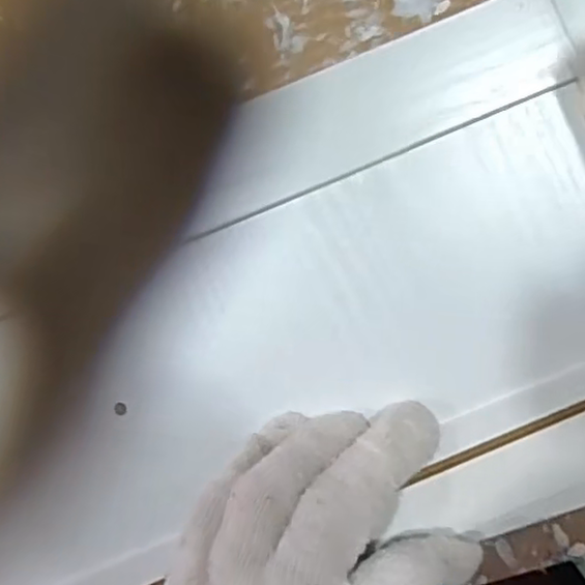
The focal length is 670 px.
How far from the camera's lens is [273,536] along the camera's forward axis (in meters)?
0.226

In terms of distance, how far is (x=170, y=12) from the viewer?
0.332 m

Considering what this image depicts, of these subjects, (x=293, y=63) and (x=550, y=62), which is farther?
(x=293, y=63)

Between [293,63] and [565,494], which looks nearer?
[565,494]

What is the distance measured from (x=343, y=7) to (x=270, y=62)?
4.6 centimetres

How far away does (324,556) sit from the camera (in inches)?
8.65

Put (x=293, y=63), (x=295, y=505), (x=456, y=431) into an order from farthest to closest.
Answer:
(x=293, y=63) > (x=456, y=431) > (x=295, y=505)

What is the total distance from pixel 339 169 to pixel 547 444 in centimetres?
12.9

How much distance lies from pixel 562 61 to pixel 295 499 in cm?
18.6

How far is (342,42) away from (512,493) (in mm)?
220

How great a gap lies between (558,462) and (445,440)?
4.3cm

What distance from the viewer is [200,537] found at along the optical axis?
0.234m

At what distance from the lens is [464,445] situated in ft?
0.820

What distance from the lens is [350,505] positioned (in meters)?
0.222

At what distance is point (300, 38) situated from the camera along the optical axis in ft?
1.079

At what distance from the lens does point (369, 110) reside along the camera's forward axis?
25.6 centimetres

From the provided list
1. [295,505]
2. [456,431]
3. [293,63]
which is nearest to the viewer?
[295,505]

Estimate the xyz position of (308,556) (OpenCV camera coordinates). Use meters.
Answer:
(0.005, 0.082, 0.220)

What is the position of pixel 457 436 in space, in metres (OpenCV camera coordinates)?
(0.061, 0.052, 0.251)

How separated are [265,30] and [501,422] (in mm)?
216

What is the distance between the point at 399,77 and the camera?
0.835ft

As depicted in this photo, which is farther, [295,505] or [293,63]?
[293,63]

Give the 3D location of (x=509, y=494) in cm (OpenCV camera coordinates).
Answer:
(8.1, 7.4, 25.5)
